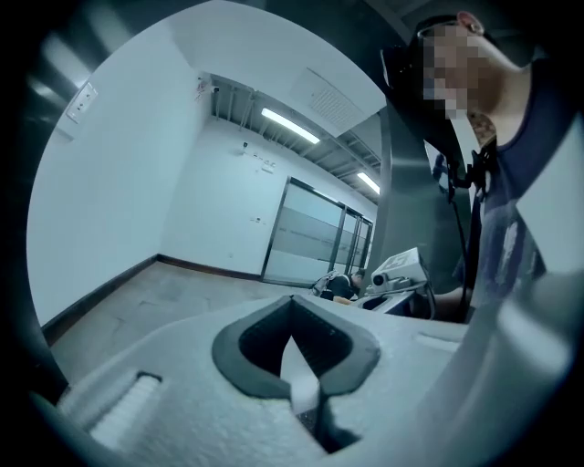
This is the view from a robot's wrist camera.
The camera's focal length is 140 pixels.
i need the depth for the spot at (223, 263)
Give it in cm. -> 264.8
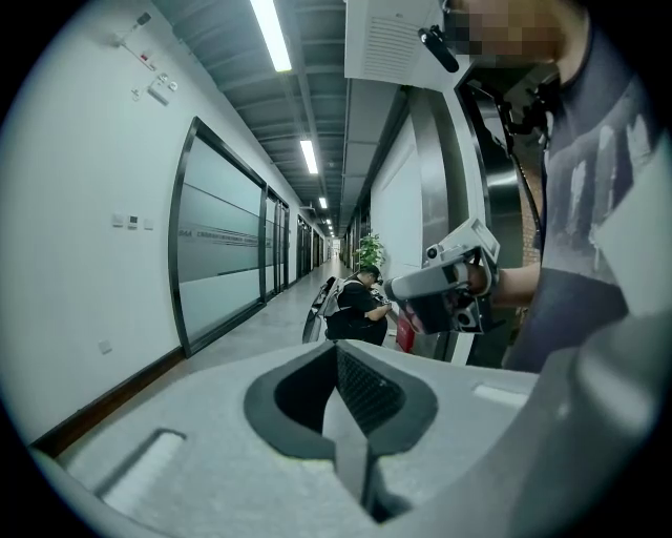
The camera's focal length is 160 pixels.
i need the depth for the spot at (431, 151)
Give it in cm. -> 110.3
